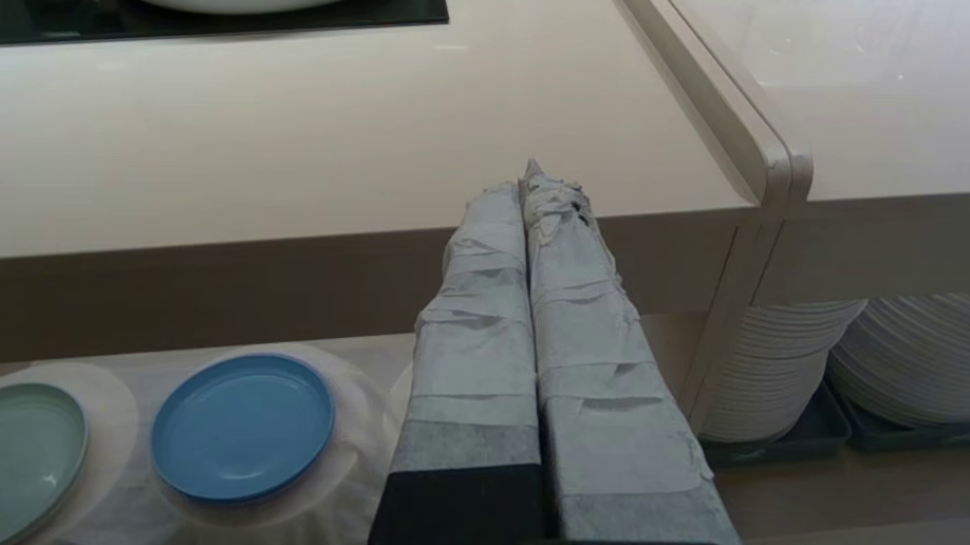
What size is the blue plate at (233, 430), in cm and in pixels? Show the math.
True span ≈ 19.0 cm
Edges: (152, 453), (333, 404)
Apparent span = √((333 − 152)² + (453 − 404)²) = 188 px
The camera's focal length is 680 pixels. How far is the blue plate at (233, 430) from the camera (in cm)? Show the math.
Distance from the camera = focal length × true span / apparent span = 680 × 19.0 / 188 = 68.7 cm
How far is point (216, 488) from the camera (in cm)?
68.2
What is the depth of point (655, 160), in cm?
42.9
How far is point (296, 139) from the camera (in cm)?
44.7
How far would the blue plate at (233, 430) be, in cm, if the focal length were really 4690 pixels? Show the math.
Distance from the camera = focal length × true span / apparent span = 4690 × 19.0 / 188 = 474.0 cm
